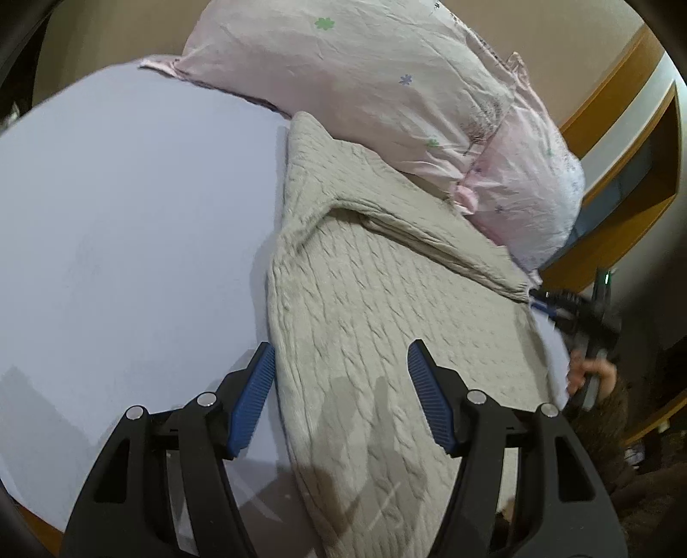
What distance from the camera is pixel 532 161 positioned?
1.354 feet

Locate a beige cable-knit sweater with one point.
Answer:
(365, 308)

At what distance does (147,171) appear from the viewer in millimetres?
131

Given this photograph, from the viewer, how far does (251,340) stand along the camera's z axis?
0.382 feet

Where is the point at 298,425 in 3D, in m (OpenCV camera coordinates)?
(-0.018, 0.060, 0.097)

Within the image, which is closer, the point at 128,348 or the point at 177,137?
the point at 128,348

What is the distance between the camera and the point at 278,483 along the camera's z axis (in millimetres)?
82

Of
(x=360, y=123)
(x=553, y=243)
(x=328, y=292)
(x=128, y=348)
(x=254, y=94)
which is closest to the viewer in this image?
(x=128, y=348)

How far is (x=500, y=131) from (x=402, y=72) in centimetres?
29.4

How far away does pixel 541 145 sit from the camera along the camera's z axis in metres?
0.398

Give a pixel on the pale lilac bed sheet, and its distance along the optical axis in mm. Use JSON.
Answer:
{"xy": [129, 236], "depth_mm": 104}

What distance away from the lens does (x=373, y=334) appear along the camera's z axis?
160 millimetres

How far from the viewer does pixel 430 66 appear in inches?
10.44

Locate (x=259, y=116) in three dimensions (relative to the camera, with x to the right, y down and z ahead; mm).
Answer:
(-96, -195, 258)

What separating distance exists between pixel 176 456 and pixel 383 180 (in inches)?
13.89

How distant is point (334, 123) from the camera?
31.0 cm

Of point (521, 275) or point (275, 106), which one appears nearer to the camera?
point (275, 106)

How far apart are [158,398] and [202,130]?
215 millimetres

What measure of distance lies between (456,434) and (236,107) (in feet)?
1.122
